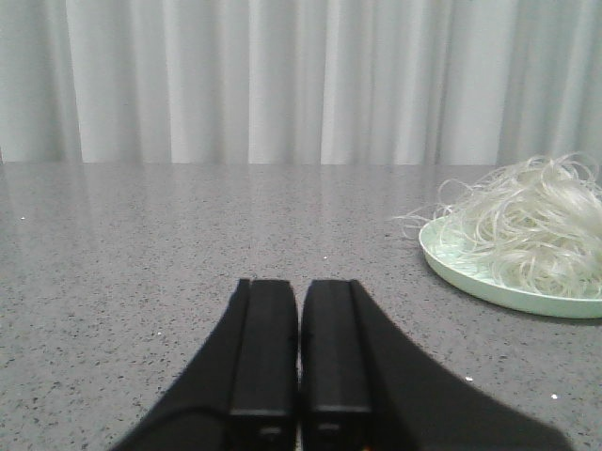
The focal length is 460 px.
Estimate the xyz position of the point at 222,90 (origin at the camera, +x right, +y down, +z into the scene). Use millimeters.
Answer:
(-133, -191, 775)

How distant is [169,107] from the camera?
2.518 feet

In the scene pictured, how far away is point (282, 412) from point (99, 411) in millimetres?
206

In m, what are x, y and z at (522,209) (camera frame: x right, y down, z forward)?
(0.169, 0.004, 0.356)

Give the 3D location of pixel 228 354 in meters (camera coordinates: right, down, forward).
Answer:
(-0.013, 0.027, 0.083)

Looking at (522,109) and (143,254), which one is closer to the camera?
(143,254)

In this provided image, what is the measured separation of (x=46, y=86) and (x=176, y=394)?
2.744ft

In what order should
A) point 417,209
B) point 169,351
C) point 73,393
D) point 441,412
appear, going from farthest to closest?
point 417,209
point 169,351
point 73,393
point 441,412

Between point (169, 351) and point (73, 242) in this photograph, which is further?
point (73, 242)

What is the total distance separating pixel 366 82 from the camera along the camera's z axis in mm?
771

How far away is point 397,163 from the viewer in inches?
31.68

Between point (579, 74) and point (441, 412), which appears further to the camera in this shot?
point (579, 74)

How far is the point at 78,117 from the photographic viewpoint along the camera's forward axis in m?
0.771

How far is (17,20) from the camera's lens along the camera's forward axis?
0.723 metres

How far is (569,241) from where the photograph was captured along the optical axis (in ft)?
1.094

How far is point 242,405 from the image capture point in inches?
2.86

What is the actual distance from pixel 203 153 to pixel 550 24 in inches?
23.89

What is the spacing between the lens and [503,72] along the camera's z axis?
0.753 metres

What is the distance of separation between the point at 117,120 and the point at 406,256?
57.8 cm

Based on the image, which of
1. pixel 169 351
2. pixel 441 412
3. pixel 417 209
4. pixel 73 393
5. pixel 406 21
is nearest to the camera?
pixel 441 412

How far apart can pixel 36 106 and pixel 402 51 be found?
2.004ft

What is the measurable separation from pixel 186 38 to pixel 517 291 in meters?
0.620

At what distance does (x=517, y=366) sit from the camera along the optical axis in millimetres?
273
